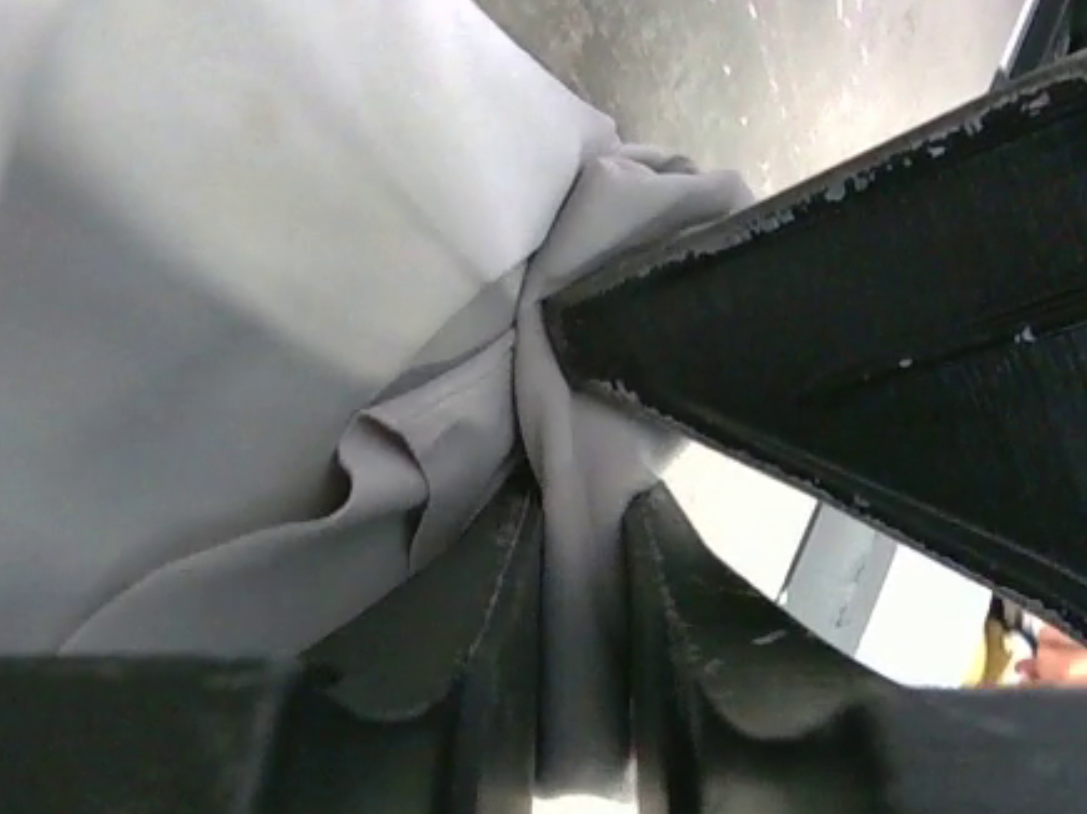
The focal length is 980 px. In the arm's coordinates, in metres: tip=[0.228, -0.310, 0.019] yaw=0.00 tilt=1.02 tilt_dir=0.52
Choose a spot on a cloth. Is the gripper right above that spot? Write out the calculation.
Cloth: at (173, 213)
Spot straight below the gripper: (525, 476)
Error right in the image ≈ -0.054 m
Error up in the image ≈ 0.056 m
Image right, in the arm's axes = (cos(yaw), sin(yaw)) = (cos(0.00), sin(0.00)) = (1.000, 0.000)
Image up, in the arm's axes = (-sin(yaw), cos(yaw)) = (0.000, 1.000)
Move = error right · image right + error up · image up = -0.054 · (1.000, 0.000) + 0.056 · (0.000, 1.000) = (-0.054, 0.056) m
Target = tip + move = (0.228, -0.310) + (-0.054, 0.056) = (0.174, -0.254) m
Distance to move = √((-0.054)² + 0.056²) = 0.078 m
Lined up (within 0.02 m)? 0.078 ≥ 0.02, so no
